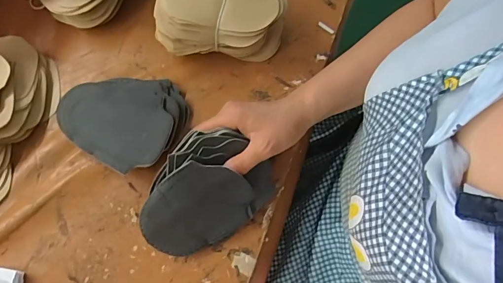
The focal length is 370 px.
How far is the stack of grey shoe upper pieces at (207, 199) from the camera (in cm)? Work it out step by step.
Endpoints: (247, 138), (149, 244)
True size: about 15.2 cm
Apparent size = sqrt((247 - 149)^2 + (244 - 138)^2) = 144 px
Distance from the camera = focal length * true size / apparent size = 370 * 15.2 / 144 = 39.1 cm
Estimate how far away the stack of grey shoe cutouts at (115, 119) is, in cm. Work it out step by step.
Endpoints: (56, 117), (190, 117)
True size: about 16.1 cm
Apparent size = 190 - 56 = 134 px
Distance from the camera = focal length * true size / apparent size = 370 * 16.1 / 134 = 44.5 cm
